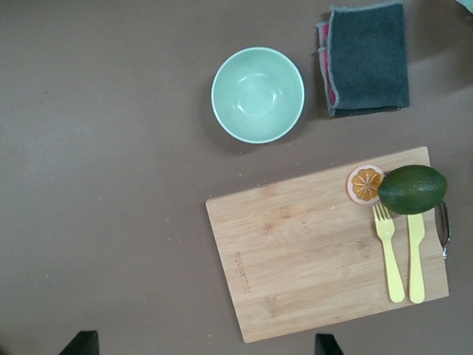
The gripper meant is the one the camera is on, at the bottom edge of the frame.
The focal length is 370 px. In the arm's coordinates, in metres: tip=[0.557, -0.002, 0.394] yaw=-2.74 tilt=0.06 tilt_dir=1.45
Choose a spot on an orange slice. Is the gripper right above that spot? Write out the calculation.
Orange slice: at (363, 180)
Spot straight below the gripper: (232, 205)
Error right in the image ≈ 0.190 m
Error up in the image ≈ 0.035 m
Image right, in the arm's axes = (cos(yaw), sin(yaw)) = (cos(-2.74), sin(-2.74)) = (-0.920, -0.391)
Image up, in the arm's axes = (-sin(yaw), cos(yaw)) = (0.391, -0.920)
Move = error right * image right + error up * image up = 0.190 * (-0.920, -0.391) + 0.035 * (0.391, -0.920) = (-0.161, -0.106) m
Goal = tip + move = (0.557, -0.002) + (-0.161, -0.106) = (0.396, -0.108) m
Length of the move = sqrt((-0.161)^2 + (-0.106)^2) = 0.193 m
Lined up (within 0.02 m)? 0.193 >= 0.02, so no
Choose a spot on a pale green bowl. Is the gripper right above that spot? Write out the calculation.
Pale green bowl: at (258, 85)
Spot straight below the gripper: (232, 205)
Error right in the image ≈ 0.039 m
Error up in the image ≈ 0.168 m
Image right, in the arm's axes = (cos(yaw), sin(yaw)) = (cos(-2.74), sin(-2.74)) = (-0.920, -0.391)
Image up, in the arm's axes = (-sin(yaw), cos(yaw)) = (0.391, -0.920)
Move = error right * image right + error up * image up = 0.039 * (-0.920, -0.391) + 0.168 * (0.391, -0.920) = (0.030, -0.170) m
Goal = tip + move = (0.557, -0.002) + (0.030, -0.170) = (0.587, -0.172) m
Length of the move = sqrt(0.030^2 + (-0.170)^2) = 0.173 m
Lined up (within 0.02 m)? 0.173 >= 0.02, so no
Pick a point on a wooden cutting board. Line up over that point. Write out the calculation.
Wooden cutting board: at (300, 247)
Spot straight below the gripper: (232, 205)
Error right in the image ≈ 0.102 m
Error up in the image ≈ -0.065 m
Image right, in the arm's axes = (cos(yaw), sin(yaw)) = (cos(-2.74), sin(-2.74)) = (-0.920, -0.391)
Image up, in the arm's axes = (-sin(yaw), cos(yaw)) = (0.391, -0.920)
Move = error right * image right + error up * image up = 0.102 * (-0.920, -0.391) + (-0.065) * (0.391, -0.920) = (-0.119, 0.020) m
Goal = tip + move = (0.557, -0.002) + (-0.119, 0.020) = (0.438, 0.018) m
Length of the move = sqrt((-0.119)^2 + 0.020^2) = 0.121 m
Lined up before moving (within 0.02 m)? 0.121 >= 0.02, so no
